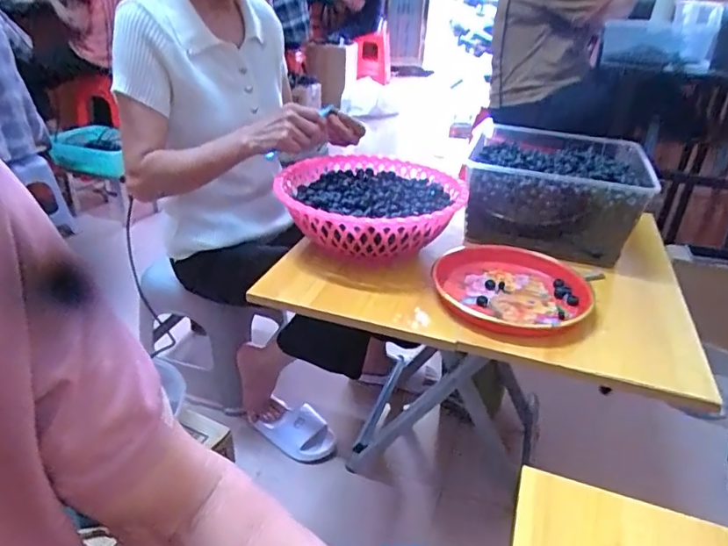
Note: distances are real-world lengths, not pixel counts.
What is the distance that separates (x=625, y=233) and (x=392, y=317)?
42.7 centimetres

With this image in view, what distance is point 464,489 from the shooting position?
111.2 cm

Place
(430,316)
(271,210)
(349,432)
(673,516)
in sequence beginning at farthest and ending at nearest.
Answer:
(349,432), (271,210), (430,316), (673,516)

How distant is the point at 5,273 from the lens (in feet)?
0.732

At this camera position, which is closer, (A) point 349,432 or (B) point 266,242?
(B) point 266,242

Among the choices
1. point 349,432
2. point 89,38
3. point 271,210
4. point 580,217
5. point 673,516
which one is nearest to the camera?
point 673,516

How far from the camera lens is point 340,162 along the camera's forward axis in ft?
3.215

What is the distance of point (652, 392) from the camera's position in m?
0.604

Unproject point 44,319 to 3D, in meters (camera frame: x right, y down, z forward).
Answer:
(-0.145, 0.021, 0.239)

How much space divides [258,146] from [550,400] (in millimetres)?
1212

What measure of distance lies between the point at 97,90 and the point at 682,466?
8.394 feet

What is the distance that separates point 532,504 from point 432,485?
69.8 cm

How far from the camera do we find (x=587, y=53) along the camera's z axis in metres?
1.700

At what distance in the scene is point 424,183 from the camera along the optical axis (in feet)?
3.036

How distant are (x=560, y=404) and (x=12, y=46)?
2094 millimetres

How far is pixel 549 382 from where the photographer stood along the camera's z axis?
1587 millimetres

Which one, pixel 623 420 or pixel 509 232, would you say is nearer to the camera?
pixel 509 232

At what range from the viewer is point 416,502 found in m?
1.143

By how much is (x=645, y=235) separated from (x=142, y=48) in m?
0.966

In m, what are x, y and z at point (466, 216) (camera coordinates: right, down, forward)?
(0.176, -0.097, 0.899)

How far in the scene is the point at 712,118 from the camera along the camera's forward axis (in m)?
1.482

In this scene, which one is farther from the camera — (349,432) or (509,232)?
(349,432)

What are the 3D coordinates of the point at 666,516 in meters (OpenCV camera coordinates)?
(0.258, 0.208, 0.449)
